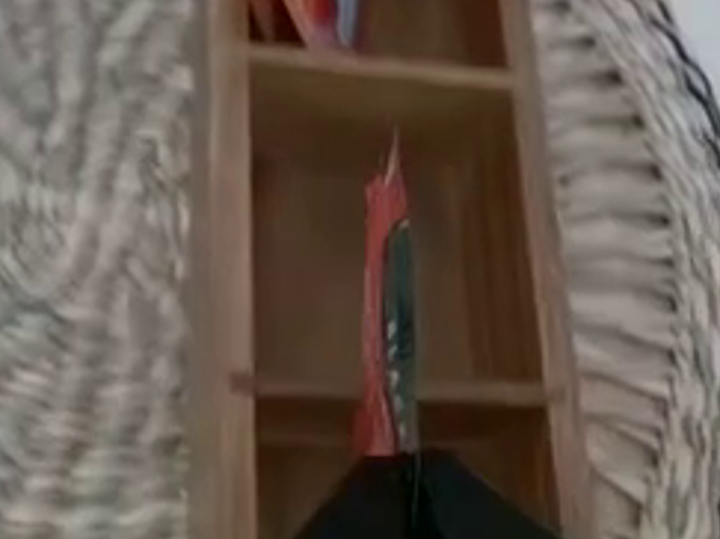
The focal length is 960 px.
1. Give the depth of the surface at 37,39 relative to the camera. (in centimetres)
26.3 centimetres.
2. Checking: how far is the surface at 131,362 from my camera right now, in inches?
I'd say 9.2 inches.
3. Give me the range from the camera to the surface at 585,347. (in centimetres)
27.0 centimetres from the camera.
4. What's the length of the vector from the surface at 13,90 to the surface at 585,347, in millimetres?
Roughly 171 millimetres.
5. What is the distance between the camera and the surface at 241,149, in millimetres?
That's 209 millimetres.
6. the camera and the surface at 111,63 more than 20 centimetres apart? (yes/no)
yes
